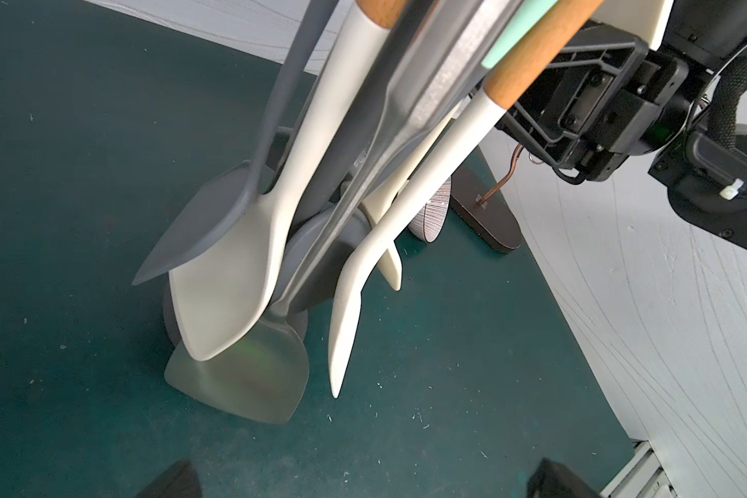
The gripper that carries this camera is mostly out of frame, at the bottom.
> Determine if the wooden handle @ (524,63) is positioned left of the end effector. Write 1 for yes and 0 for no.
0
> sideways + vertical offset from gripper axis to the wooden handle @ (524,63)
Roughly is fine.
Right by 5 cm, up by 10 cm.
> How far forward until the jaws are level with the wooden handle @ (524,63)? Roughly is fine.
~7 cm.
